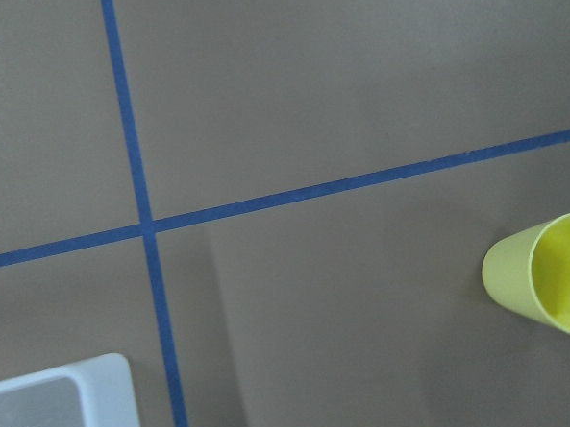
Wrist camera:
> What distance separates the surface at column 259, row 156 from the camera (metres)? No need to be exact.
0.36
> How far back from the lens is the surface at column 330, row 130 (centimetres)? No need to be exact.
37
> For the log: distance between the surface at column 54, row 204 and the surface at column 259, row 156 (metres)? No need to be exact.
0.17
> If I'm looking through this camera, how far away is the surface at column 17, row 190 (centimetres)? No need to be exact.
35
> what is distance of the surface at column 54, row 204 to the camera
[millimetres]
349
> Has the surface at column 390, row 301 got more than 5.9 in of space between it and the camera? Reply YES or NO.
YES.
